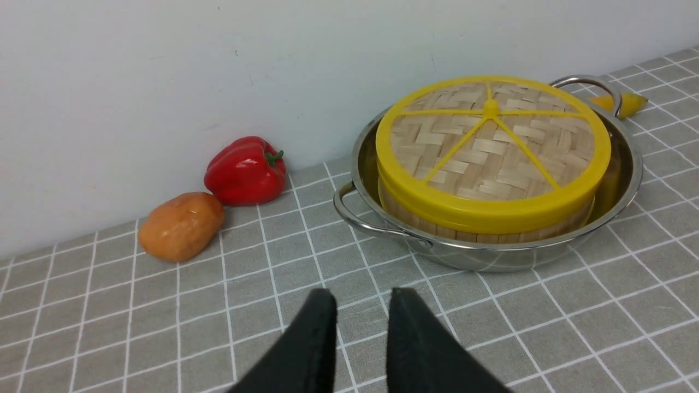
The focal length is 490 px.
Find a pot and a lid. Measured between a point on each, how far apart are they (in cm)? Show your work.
Pot: pixel (467, 255), depth ≈ 42.4 cm
Lid: pixel (493, 146), depth ≈ 44.5 cm
Offset in the image plane ≈ 10.1 cm
Depth offset = 44.5 − 42.4 = 2.1 cm
Distance = √(offset in the image plane² + depth offset²) = √(10.1² + 2.1²) = 10.3 cm
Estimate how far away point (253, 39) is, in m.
0.52
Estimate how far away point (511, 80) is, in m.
0.52
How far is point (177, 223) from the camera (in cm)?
50.1
